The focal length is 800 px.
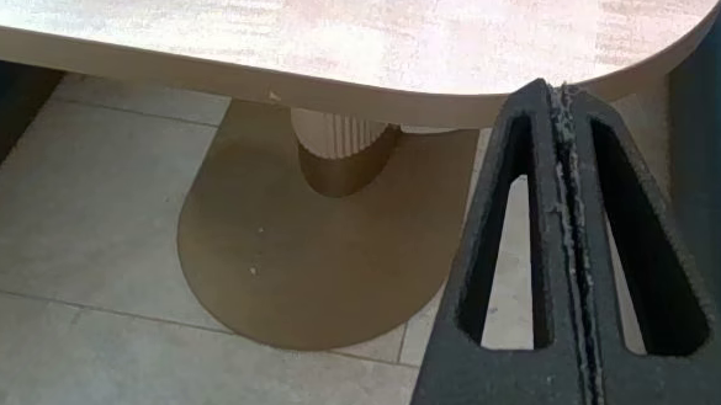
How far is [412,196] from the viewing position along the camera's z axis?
1.14 meters

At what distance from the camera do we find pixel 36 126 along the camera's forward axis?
3.999 ft

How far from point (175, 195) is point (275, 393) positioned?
1.059 feet

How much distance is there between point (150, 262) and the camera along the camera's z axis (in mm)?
1074

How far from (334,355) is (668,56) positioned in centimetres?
73.6

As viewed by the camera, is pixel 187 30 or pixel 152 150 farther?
pixel 152 150

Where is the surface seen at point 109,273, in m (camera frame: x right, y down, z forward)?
(-0.310, 0.087, 1.068)

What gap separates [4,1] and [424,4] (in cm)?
16.7

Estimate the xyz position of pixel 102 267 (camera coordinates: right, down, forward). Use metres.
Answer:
(-0.319, 0.080, 1.073)

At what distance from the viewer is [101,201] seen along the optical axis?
113.2cm

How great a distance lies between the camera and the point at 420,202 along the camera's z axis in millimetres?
1137

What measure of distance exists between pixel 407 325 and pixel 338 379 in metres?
0.11

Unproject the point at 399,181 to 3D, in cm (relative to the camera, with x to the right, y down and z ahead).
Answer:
(6.0, -3.2, 115.6)

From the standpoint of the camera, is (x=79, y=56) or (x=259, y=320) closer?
(x=79, y=56)

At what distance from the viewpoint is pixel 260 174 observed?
1.17 metres

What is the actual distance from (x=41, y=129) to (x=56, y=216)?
6.31 inches

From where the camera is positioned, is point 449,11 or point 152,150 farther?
point 152,150

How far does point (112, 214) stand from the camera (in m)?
1.12

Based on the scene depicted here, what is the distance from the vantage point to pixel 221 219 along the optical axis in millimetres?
1119

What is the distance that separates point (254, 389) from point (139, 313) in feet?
0.59

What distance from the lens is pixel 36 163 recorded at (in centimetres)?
117.9
